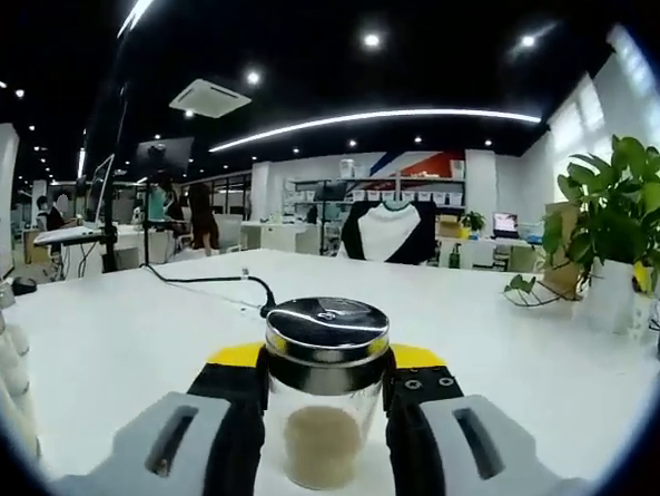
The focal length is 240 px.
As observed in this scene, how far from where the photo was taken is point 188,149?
158.1cm

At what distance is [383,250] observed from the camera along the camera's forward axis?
96.3 cm

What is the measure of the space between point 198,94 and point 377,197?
3925 millimetres

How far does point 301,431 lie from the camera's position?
3.22 inches

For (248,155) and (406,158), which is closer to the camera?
(406,158)

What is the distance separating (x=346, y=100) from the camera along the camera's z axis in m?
3.249

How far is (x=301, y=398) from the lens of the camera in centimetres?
8.1

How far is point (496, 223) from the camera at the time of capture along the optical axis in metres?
2.283

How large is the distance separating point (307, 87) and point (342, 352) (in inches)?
142.72

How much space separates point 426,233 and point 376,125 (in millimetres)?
4216

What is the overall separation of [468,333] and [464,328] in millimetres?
22

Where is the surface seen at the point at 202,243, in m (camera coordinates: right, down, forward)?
(-1.210, -0.035, 1.991)

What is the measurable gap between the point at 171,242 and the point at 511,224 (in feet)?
12.076

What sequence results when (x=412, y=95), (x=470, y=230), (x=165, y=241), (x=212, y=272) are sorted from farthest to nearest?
(x=412, y=95)
(x=470, y=230)
(x=165, y=241)
(x=212, y=272)

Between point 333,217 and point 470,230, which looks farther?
point 333,217

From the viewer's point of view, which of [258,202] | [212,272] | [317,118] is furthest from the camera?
[258,202]

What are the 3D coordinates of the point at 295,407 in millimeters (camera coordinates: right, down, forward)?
(-14, 67, 82)

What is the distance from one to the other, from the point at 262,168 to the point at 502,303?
18.416ft

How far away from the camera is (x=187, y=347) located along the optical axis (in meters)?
0.240

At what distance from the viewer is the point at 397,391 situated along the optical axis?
6.7cm

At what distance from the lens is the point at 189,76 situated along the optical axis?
1.991 metres

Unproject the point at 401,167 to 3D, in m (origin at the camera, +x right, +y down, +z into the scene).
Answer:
(1.566, -1.745, 4.767)

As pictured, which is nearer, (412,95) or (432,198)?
(412,95)
